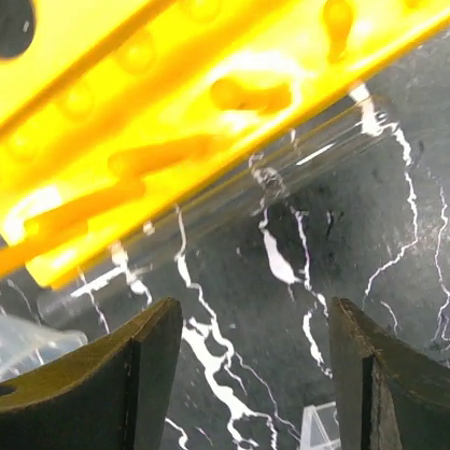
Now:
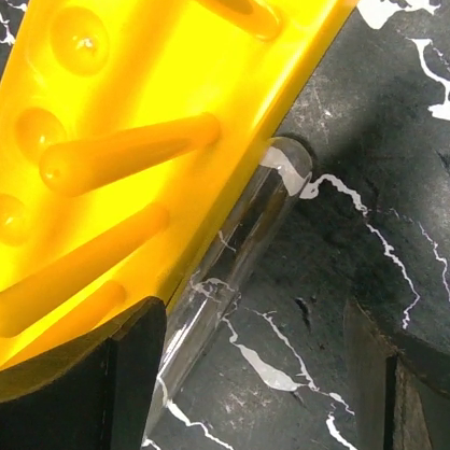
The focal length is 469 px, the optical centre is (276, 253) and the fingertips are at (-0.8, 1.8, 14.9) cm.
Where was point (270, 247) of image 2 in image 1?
[329, 165]
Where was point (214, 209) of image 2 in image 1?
[301, 113]
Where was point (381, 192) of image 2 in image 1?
[426, 153]
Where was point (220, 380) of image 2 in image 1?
[234, 255]
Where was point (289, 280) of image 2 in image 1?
[330, 193]
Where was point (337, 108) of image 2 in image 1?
[424, 79]
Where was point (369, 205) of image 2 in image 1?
[414, 159]
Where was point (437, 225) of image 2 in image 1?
out of view
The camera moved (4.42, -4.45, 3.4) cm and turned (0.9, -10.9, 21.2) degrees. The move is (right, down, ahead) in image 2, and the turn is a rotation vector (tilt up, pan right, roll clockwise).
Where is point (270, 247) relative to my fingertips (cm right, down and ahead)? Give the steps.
Same point in image 1: (329, 165)
Lens distortion: small
Corrected for the turn = (329, 165) rotated by (-0.9, 10.9, -21.2) degrees = (384, 139)
Shift in x = 384 - 270 = 114 px
Pixels from centre = 384 - 276 = 108 px
Depth = (focal length * move right - pixels from centre * move ahead) / shift = (469 * 4.42 - 108 * 3.4) / 114 = (2072.98 - 367.2) / 114 = 1705.78 / 114 = 15.0 cm
Right of the camera = (x - centre x) * depth / focal length = (270 - 276) * 15.0 / 469 = -0.2 cm
Down from the camera = (y - centre y) * depth / focal length = (247 - 253) * 15.0 / 469 = -0.2 cm
Offset = (right, down, depth) - fingertips = (-0.2, -0.2, 15.0) - (-0.8, 1.8, 14.9) = (0.6, -2.0, 0.1) cm
Between the fingers? maybe
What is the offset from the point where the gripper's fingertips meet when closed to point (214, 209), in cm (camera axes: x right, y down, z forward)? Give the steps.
Same point in image 1: (301, 113)
Lens distortion: small
Corrected for the turn = (301, 113) rotated by (-0.9, 10.9, -21.2) degrees = (338, 102)
Shift in x = 338 - 214 = 124 px
Pixels from centre = 338 - 276 = 62 px
Depth = (focal length * move right - pixels from centre * move ahead) / shift = (469 * 4.42 - 62 * 3.4) / 124 = (2072.98 - 210.8) / 124 = 1862.18 / 124 = 15.0 cm
Right of the camera = (x - centre x) * depth / focal length = (214 - 276) * 15.0 / 469 = -2.0 cm
Down from the camera = (y - centre y) * depth / focal length = (209 - 253) * 15.0 / 469 = -1.4 cm
Offset = (right, down, depth) - fingertips = (-2.0, -1.4, 15.0) - (-0.8, 1.8, 14.9) = (-1.2, -3.2, 0.1) cm
Between the fingers? no
